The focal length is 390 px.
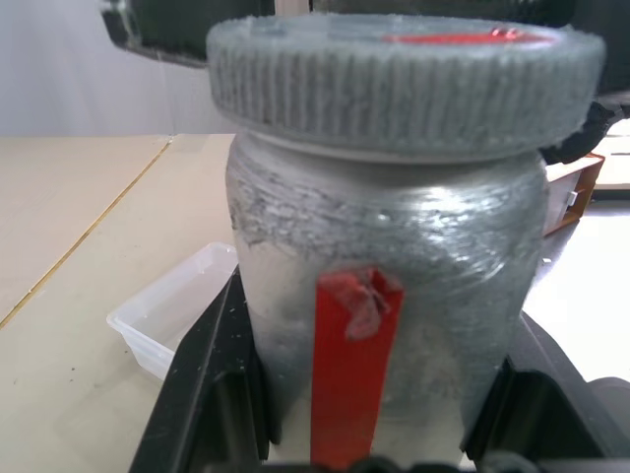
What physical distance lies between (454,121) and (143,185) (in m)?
0.502

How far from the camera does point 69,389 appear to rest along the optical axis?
0.239m

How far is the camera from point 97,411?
0.744 feet

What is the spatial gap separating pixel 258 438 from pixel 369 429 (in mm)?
19

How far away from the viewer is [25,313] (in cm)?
29.7

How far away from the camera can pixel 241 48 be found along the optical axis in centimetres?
5.2

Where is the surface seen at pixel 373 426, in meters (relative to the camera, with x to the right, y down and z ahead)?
(0.009, 0.030, 0.060)

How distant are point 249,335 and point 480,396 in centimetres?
3.9

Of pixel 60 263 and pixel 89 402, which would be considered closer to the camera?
pixel 89 402

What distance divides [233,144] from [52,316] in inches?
12.26

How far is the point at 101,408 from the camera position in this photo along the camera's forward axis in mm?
228

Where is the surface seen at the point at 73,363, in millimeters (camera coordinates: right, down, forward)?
(-164, 84, 256)

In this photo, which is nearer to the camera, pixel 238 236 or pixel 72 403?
pixel 238 236

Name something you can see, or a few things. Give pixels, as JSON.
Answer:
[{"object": "jar", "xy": [384, 267]}]

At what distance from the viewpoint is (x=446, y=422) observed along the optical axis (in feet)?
0.202

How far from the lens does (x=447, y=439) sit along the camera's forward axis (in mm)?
64

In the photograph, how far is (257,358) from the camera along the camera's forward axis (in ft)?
0.208
